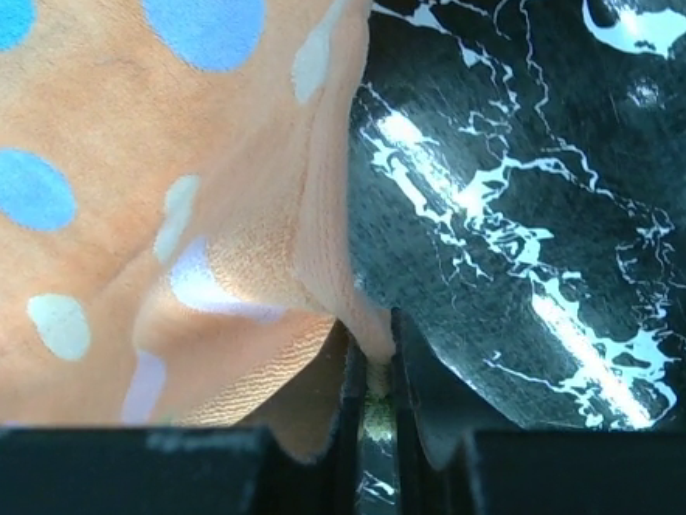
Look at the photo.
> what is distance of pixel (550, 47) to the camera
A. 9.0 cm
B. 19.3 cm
B
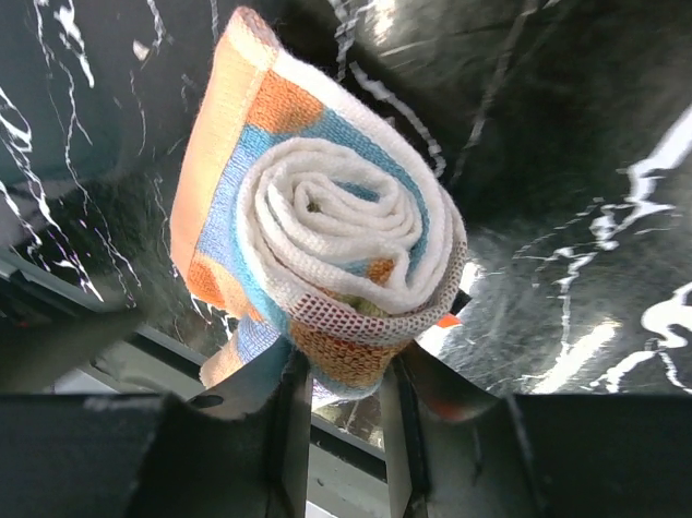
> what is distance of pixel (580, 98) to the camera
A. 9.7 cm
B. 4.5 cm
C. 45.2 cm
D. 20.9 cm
A
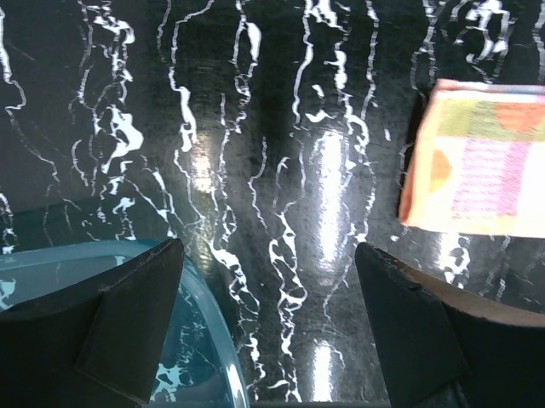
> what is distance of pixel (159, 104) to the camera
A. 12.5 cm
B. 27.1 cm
B
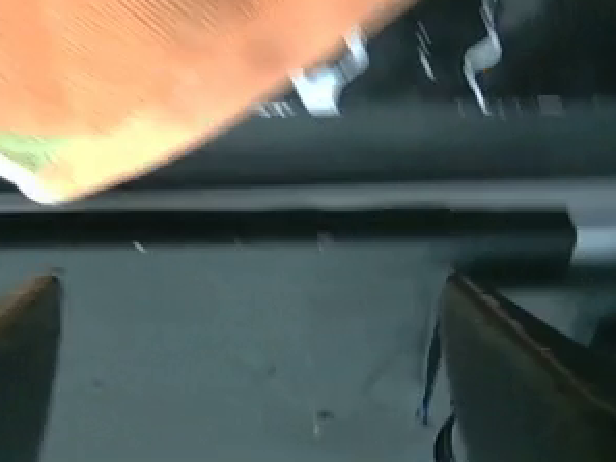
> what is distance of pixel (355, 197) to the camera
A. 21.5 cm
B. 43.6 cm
A
